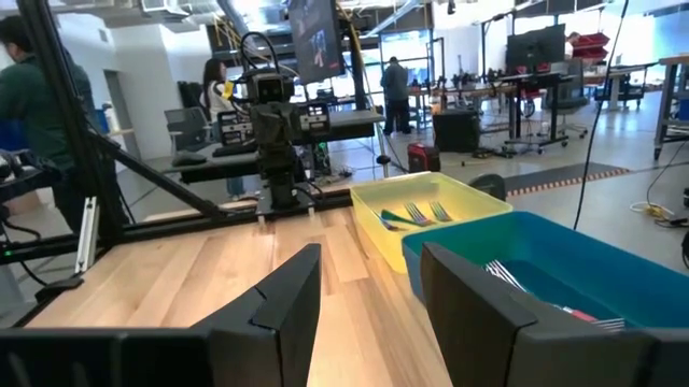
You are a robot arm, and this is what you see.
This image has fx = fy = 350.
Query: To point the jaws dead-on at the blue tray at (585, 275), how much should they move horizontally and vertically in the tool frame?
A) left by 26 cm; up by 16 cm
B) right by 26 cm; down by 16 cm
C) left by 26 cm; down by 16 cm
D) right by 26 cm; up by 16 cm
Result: B
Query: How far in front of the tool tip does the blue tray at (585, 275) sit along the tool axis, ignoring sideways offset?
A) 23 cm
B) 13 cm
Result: A
